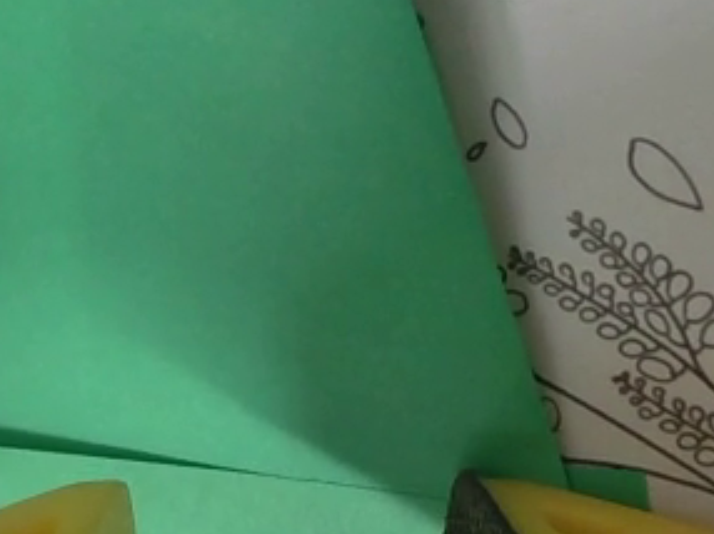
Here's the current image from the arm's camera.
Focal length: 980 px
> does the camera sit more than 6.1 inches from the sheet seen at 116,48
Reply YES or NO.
NO
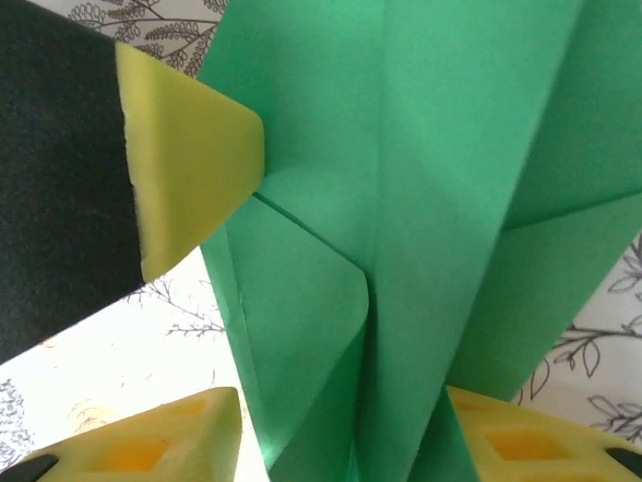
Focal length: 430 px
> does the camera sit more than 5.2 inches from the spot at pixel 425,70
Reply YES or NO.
NO
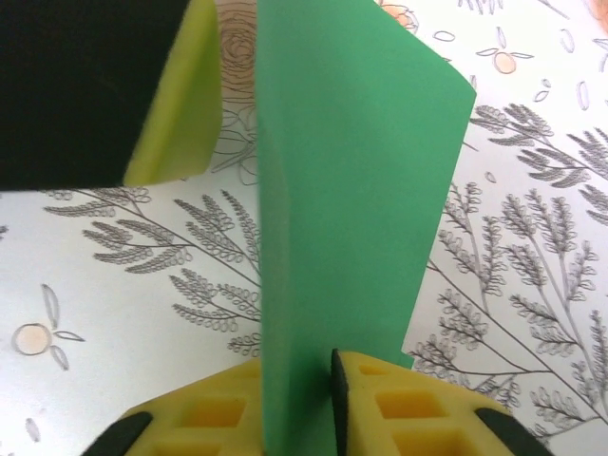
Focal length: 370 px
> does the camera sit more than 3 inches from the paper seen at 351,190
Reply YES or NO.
YES
